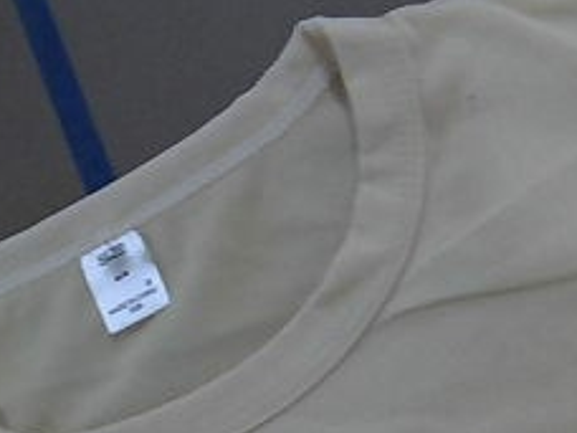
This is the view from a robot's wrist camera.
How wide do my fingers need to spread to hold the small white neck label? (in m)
0.020 m
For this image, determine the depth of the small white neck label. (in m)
0.345 m
